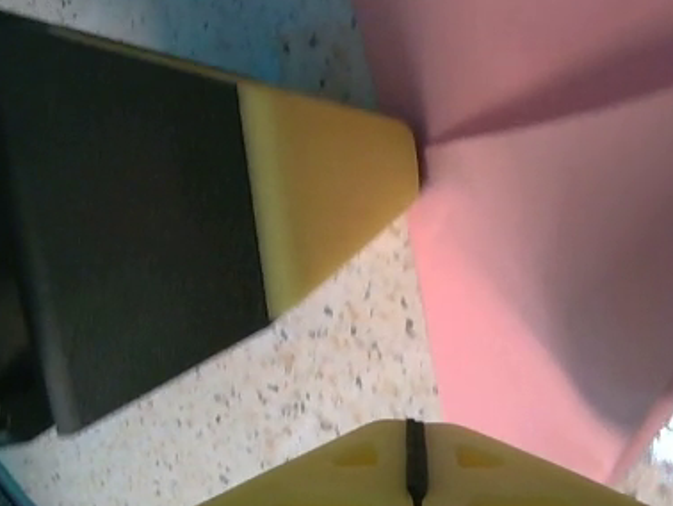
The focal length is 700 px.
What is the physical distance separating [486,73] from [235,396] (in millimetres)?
122

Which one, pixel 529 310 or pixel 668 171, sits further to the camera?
pixel 529 310

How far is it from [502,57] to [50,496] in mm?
313

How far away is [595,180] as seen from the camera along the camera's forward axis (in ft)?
0.343

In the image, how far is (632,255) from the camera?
0.339 ft

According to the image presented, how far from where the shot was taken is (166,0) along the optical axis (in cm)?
17.9

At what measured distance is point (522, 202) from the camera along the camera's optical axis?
0.379 feet

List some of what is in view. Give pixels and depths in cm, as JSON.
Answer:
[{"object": "sheet", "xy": [622, 34], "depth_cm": 9.6}]

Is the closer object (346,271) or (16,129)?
(16,129)

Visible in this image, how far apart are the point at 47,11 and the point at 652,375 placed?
8.39 inches

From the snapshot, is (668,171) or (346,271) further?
(346,271)

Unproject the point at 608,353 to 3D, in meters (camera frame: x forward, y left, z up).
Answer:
(0.111, -0.044, -0.016)

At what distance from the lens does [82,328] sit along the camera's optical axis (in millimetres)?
102

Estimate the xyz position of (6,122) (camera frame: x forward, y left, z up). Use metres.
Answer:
(0.094, 0.043, 0.017)

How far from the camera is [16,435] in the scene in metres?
0.110

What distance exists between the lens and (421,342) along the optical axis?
14.1 cm

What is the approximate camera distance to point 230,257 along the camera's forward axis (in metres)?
0.102

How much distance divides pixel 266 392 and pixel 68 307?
9.3 centimetres
